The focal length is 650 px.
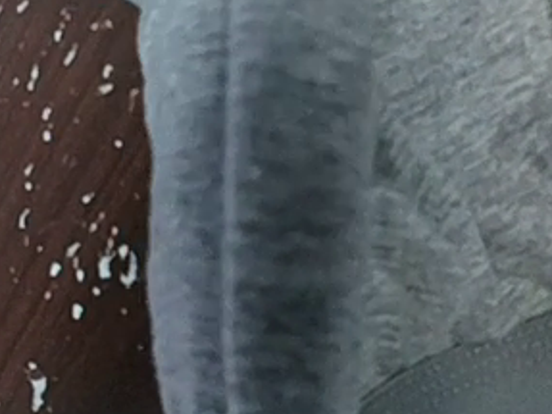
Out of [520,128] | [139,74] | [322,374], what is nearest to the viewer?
[322,374]

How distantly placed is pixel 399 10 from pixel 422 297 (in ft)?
0.18

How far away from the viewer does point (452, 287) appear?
0.12 meters

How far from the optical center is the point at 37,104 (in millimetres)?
173

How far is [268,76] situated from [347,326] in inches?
1.51

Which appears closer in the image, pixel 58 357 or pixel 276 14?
pixel 276 14

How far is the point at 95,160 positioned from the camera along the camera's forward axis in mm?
166

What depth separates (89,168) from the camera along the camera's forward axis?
0.17m

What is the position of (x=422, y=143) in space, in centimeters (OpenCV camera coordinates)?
(2.7, -1.2, 11.6)

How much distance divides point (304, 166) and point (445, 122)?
1.45 inches

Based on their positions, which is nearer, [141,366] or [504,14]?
[504,14]

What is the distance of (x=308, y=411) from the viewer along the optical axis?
3.35 inches

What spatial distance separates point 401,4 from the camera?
0.379ft

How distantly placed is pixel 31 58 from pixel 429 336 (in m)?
0.13

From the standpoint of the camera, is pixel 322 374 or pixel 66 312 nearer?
pixel 322 374

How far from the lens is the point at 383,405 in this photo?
120mm

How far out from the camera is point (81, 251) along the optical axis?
0.550 feet

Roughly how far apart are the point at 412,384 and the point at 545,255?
0.04 metres

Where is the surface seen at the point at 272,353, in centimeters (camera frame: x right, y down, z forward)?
(-0.1, 2.0, 8.7)

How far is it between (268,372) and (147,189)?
84mm

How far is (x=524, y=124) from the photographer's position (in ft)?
0.37

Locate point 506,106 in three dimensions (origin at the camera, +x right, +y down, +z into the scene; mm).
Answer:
(43, -19, 114)

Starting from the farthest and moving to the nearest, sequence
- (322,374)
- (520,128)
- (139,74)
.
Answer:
(139,74) > (520,128) > (322,374)
